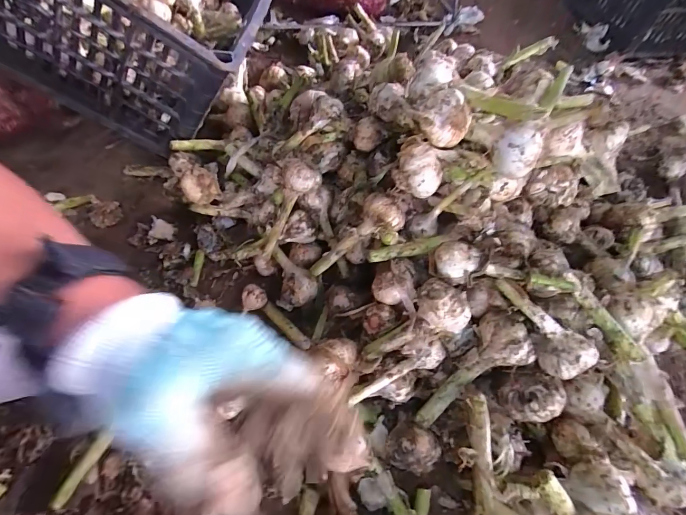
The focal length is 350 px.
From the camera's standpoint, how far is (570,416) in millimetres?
353

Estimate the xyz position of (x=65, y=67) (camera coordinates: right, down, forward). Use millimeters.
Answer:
(-363, -249, 458)

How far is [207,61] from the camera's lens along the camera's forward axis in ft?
1.366

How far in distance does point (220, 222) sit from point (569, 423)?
48.5 centimetres

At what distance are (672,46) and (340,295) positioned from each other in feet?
3.288

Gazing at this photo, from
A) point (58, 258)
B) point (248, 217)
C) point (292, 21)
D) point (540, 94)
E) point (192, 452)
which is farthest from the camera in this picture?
point (292, 21)

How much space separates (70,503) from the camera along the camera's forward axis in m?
0.336

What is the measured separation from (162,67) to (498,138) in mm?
419

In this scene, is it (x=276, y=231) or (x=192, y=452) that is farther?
(x=276, y=231)

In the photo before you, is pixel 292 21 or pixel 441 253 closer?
pixel 441 253

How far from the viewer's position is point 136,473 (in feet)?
1.139

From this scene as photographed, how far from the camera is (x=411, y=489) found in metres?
0.356

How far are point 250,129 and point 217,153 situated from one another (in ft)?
0.224

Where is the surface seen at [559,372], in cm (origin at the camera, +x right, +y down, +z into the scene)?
(19.6, 10.4, 31.7)

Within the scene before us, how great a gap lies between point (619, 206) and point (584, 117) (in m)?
0.196

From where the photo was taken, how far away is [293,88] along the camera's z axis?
58.6cm

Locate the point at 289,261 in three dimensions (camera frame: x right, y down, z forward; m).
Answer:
(-0.067, 0.006, 0.440)

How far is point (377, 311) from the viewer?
369 millimetres

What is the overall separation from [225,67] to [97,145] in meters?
0.310

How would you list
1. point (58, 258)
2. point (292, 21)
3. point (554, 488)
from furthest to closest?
point (292, 21), point (554, 488), point (58, 258)

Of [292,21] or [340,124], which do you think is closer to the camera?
[340,124]

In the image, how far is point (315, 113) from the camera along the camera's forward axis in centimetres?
43.8

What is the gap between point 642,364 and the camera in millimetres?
335
